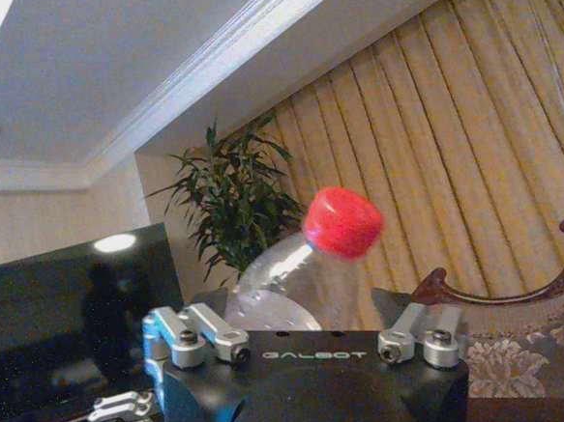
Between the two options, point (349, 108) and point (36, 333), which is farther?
point (349, 108)

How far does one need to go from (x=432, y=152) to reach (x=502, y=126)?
38.2 centimetres

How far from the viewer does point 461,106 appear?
2124mm

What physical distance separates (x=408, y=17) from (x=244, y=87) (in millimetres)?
1069

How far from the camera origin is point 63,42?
6.193 ft

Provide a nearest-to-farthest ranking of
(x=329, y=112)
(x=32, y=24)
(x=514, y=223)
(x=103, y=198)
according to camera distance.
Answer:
(x=32, y=24), (x=514, y=223), (x=329, y=112), (x=103, y=198)

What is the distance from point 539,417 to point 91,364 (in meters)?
2.257

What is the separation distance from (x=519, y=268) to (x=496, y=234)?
216 mm

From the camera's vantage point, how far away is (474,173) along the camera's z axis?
2.107 meters

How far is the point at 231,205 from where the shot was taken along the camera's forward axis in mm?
2252

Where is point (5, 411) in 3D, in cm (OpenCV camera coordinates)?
(-138.5, 100.9, 188.5)

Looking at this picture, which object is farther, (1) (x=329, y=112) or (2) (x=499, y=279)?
(1) (x=329, y=112)

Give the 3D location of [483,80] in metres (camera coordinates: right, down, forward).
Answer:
(1.100, -0.714, 2.048)

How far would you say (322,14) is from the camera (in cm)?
187.8

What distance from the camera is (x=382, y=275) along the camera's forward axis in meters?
2.505

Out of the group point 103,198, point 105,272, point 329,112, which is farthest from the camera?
point 103,198

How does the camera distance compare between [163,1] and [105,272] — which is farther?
[105,272]

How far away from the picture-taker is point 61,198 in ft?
10.005

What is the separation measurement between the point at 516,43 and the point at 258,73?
1399 mm

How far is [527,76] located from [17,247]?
11.074 ft

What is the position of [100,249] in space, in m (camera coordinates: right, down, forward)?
(-1.122, 0.240, 2.329)

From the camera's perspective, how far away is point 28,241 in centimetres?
276.3

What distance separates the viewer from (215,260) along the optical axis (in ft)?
7.844
